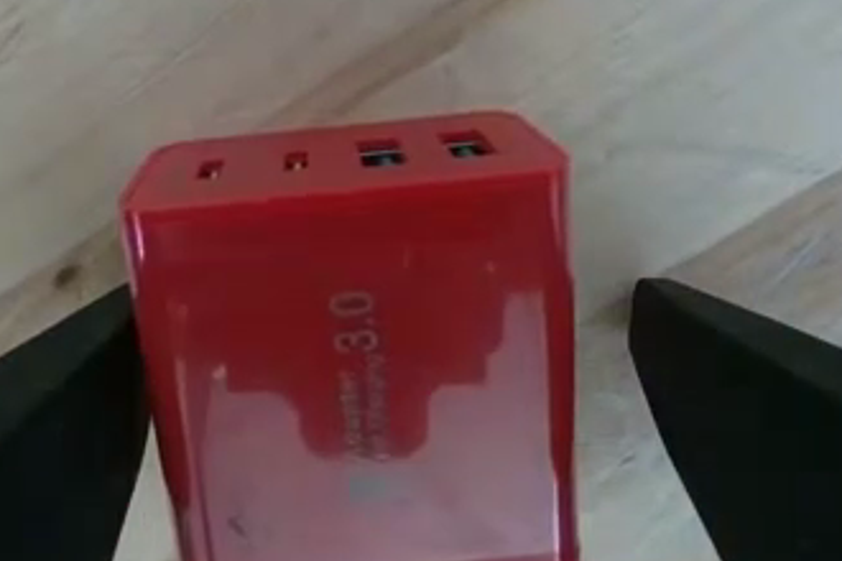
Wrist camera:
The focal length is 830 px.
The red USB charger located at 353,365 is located 2.3 centimeters from the end effector's fingertips.
